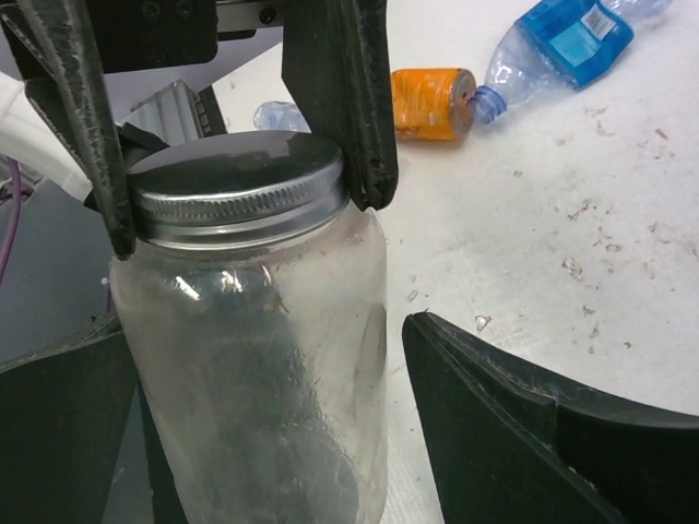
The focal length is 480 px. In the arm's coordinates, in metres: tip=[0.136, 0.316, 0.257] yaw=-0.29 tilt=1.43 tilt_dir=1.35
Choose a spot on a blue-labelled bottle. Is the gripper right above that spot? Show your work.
Blue-labelled bottle: pixel (564, 43)
Where the gripper would land: (273, 319)
Error right in the image: about 0.186 m
Error up in the image: about 0.330 m
Image right, in the arm's axes = (cos(yaw), sin(yaw)) = (cos(-0.29), sin(-0.29)) = (0.958, -0.286)
Image up, in the arm's axes = (-sin(yaw), cos(yaw)) = (0.286, 0.958)
Move = error right * image right + error up * image up = 0.186 * (0.958, -0.286) + 0.330 * (0.286, 0.958) = (0.273, 0.263) m
New position = tip + move = (0.136, 0.316) + (0.273, 0.263) = (0.409, 0.579) m
Distance to move = sqrt(0.273^2 + 0.263^2) = 0.379 m
Lined up (within 0.02 m)? 0.379 >= 0.02, so no
